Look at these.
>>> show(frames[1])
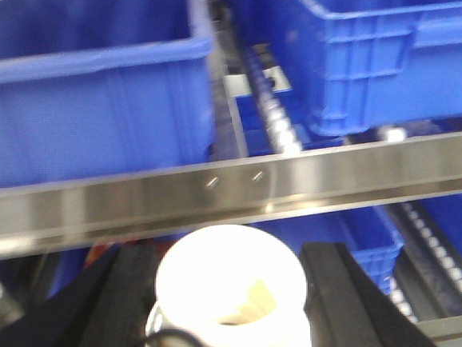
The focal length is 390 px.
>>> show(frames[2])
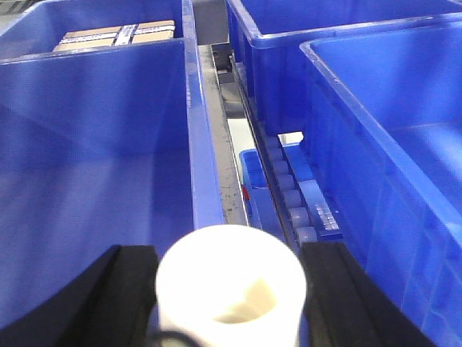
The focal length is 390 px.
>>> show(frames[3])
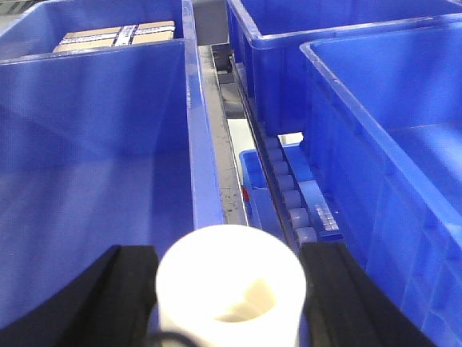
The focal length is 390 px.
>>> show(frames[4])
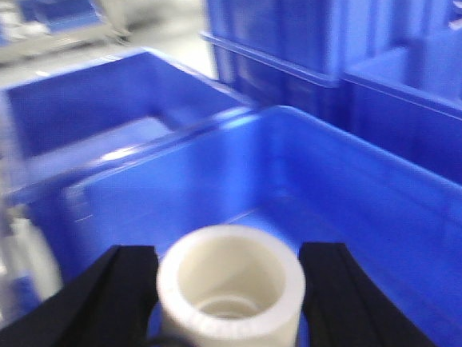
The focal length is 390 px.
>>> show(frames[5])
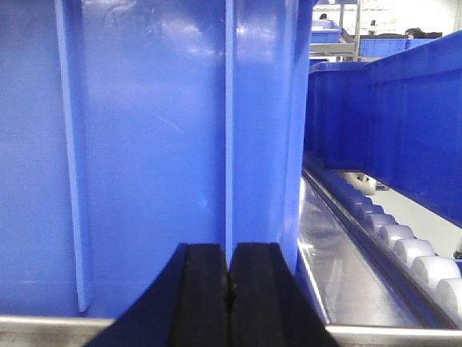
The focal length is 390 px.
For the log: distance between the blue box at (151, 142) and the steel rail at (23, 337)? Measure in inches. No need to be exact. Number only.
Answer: 5
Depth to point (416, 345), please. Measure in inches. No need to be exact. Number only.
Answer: 8
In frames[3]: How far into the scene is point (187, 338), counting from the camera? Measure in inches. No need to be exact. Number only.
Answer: 3
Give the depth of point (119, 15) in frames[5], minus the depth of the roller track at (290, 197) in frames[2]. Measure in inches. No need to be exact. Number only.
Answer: -13
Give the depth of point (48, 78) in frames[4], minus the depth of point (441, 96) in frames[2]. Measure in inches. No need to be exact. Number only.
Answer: 8
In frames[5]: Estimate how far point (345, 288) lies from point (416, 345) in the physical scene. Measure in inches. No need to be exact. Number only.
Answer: 2
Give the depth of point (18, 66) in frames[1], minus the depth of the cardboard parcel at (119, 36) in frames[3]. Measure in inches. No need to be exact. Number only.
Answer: -19
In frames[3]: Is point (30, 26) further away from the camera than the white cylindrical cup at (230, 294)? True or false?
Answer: True
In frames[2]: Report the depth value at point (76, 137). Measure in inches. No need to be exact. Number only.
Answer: 23
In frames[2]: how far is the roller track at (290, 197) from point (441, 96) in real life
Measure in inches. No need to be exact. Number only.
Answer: 12
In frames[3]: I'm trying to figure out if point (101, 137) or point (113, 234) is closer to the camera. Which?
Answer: point (113, 234)
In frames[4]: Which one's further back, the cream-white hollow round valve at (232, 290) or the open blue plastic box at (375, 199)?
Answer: open blue plastic box
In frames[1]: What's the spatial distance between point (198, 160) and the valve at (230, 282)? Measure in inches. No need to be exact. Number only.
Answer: 15
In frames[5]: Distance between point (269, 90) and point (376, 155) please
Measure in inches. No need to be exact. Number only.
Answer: 17
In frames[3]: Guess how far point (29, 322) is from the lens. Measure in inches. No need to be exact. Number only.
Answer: 3
